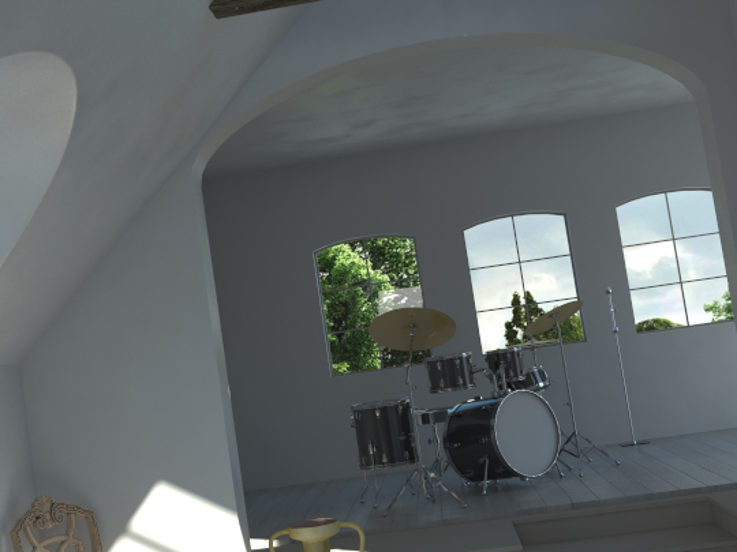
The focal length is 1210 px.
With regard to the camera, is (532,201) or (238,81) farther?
(532,201)

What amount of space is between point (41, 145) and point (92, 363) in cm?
180

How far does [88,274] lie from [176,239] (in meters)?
0.48

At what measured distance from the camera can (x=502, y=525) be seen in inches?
291

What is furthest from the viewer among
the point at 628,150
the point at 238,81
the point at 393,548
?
the point at 628,150

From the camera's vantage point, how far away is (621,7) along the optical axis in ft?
19.8

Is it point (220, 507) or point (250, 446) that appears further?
point (250, 446)

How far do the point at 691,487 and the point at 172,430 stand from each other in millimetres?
3447

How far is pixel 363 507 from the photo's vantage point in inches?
348

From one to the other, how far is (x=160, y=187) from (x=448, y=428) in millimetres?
3738

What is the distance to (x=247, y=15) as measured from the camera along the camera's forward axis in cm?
539

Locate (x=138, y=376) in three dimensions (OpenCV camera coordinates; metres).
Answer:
(-1.17, 0.51, 6.07)

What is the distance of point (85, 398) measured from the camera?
609cm

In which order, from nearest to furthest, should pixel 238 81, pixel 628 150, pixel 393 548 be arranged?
pixel 238 81 < pixel 393 548 < pixel 628 150

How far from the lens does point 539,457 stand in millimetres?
8829

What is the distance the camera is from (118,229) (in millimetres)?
5964

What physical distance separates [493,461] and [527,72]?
9.18ft

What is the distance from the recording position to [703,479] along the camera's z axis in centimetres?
800

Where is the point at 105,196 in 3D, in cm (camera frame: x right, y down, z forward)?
(-120, -36, 544)

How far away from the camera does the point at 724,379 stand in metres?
11.0

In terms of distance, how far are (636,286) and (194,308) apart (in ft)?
19.9

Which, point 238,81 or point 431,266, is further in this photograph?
point 431,266

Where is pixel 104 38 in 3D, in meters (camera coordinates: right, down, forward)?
(-0.93, -0.84, 4.20)
